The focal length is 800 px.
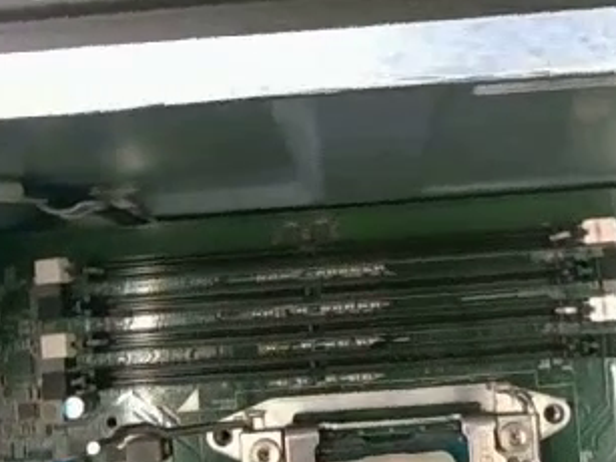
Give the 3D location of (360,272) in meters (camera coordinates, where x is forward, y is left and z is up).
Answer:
(0.225, -0.015, -0.012)

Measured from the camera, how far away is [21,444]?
226mm

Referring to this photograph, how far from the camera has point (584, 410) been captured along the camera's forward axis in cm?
22.0

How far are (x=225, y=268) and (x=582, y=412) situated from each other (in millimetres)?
109

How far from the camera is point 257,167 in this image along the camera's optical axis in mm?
179

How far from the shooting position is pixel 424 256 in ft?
0.739

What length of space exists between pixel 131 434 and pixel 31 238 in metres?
0.064

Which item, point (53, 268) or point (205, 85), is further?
point (53, 268)

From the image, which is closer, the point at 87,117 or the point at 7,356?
the point at 87,117

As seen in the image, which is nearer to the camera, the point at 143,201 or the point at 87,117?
the point at 87,117

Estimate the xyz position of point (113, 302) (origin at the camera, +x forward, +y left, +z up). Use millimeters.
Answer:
(225, 55, -20)

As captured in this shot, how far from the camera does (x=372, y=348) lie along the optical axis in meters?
0.223

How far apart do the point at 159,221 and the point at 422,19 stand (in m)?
0.157

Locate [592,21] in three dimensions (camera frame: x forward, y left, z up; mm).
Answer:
(80, -28, 21)

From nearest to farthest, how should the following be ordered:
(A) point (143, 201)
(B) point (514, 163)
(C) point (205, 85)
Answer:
(C) point (205, 85) → (B) point (514, 163) → (A) point (143, 201)

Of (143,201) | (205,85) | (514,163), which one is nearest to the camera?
(205,85)

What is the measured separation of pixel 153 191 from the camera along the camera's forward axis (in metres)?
0.201

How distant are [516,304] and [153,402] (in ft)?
0.349

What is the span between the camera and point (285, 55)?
0.267ft

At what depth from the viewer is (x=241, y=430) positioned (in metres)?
0.221

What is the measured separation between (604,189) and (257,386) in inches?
4.41

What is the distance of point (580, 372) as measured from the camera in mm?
222
